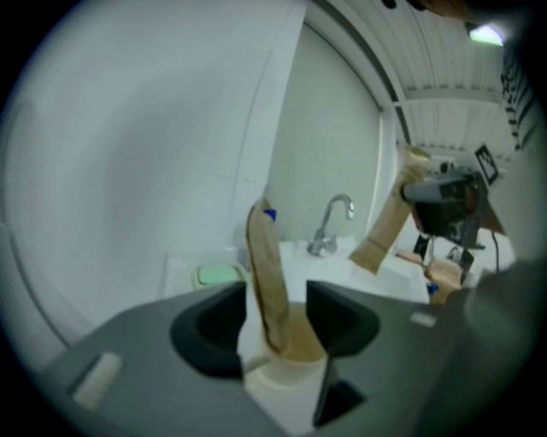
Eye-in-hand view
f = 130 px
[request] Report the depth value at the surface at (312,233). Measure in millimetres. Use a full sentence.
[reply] Along the camera's viewing axis, the surface at (312,233) is 798 mm out.
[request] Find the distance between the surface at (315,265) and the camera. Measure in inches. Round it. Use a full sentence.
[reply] Seen from the camera, the surface at (315,265) lies at a depth of 18 in.
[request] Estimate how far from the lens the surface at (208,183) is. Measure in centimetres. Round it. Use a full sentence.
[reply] From where the picture was taken, the surface at (208,183) is about 30 cm away.
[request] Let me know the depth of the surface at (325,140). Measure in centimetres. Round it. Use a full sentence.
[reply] Relative to the camera, the surface at (325,140) sits at a depth of 70 cm.
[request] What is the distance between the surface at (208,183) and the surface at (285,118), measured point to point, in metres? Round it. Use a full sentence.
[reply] The Euclidean distance from the surface at (208,183) to the surface at (285,118) measures 0.51 m.
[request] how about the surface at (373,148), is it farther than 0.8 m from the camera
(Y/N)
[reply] Y
